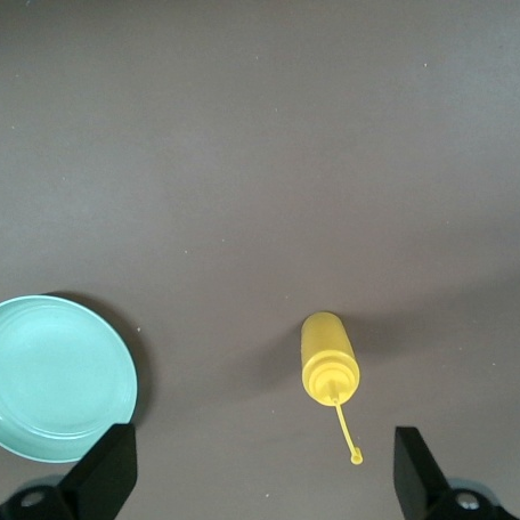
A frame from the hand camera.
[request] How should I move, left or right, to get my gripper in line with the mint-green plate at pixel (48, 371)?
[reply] Confirmed: left.
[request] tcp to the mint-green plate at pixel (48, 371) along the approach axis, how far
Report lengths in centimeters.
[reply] The mint-green plate at pixel (48, 371): 33.6 cm.
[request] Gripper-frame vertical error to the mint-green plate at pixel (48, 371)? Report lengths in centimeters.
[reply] Move 9.0 cm down.
